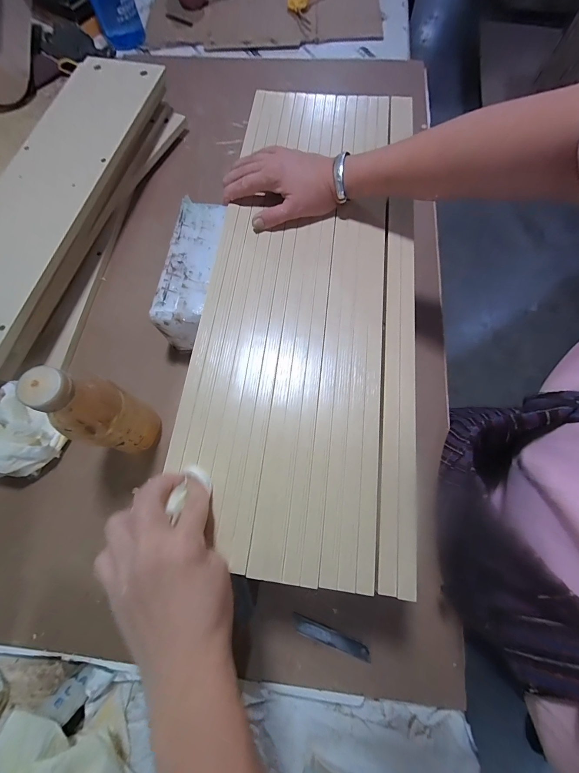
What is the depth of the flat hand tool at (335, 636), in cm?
37.6
